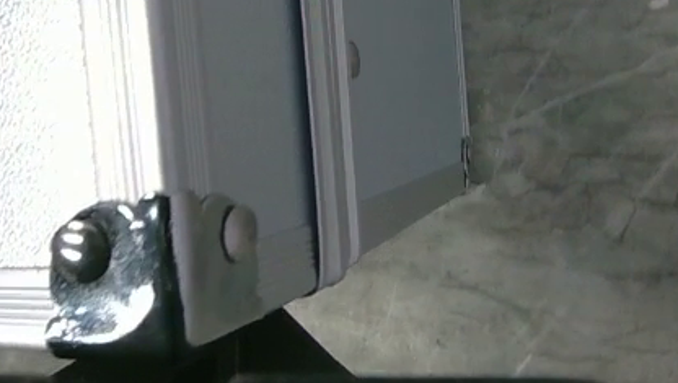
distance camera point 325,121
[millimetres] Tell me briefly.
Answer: Roughly 112 millimeters from the viewpoint.
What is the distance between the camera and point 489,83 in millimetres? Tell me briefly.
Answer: Looks like 209 millimeters.
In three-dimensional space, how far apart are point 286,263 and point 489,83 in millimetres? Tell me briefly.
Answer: Around 127 millimeters, point to point.
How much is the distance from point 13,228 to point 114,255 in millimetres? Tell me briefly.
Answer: About 19 millimeters, straight-line.
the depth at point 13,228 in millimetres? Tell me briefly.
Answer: Roughly 87 millimeters from the viewpoint.
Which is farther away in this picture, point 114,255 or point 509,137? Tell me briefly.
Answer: I think point 509,137.
